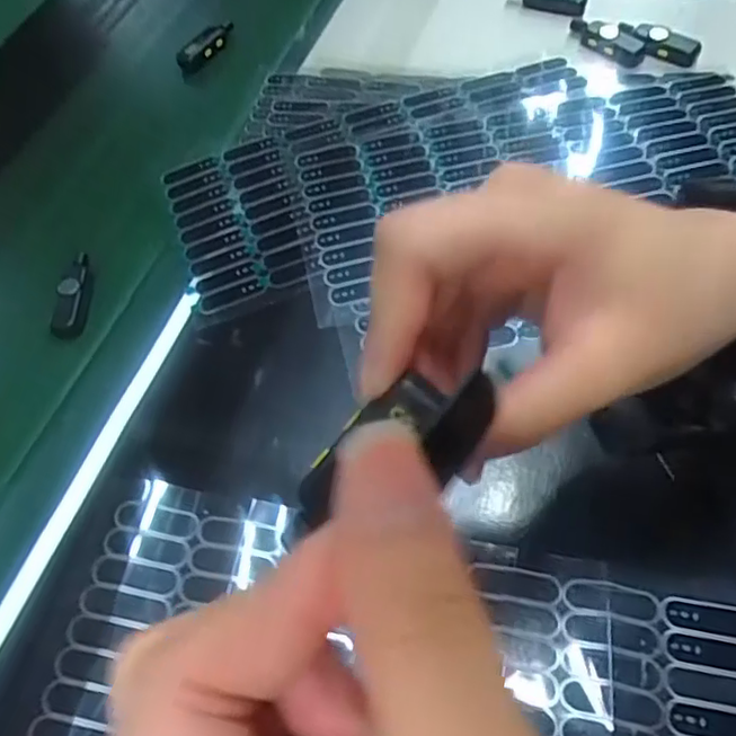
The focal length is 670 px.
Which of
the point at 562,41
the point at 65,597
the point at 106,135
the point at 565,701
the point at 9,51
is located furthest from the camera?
the point at 106,135

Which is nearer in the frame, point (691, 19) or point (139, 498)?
point (139, 498)

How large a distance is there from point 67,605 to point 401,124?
339 mm

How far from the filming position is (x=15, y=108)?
2.906 ft

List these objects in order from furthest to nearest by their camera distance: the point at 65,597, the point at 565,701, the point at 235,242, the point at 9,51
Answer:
the point at 9,51, the point at 235,242, the point at 65,597, the point at 565,701

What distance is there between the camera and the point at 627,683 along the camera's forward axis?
0.267 m

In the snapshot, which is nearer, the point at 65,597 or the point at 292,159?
the point at 65,597

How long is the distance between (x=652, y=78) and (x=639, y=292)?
0.367m

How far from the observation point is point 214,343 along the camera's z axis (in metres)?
0.367

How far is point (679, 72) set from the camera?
460 millimetres

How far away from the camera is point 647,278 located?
16.0 centimetres

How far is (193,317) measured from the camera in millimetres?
378

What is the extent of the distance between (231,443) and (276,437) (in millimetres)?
23

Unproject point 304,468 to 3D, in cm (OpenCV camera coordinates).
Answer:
(-3.1, 4.9, 32.6)

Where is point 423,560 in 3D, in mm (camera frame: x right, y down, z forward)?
(7, 24, 85)

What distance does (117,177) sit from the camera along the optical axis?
3.181 feet

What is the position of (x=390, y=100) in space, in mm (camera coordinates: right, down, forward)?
(15, -180, 452)

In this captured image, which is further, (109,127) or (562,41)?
(109,127)

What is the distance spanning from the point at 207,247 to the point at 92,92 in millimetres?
633

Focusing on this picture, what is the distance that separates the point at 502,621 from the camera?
0.279 m

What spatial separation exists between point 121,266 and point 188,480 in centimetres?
81.5

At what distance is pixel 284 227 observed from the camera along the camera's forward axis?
1.315 ft

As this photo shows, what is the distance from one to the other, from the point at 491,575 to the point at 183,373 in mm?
187
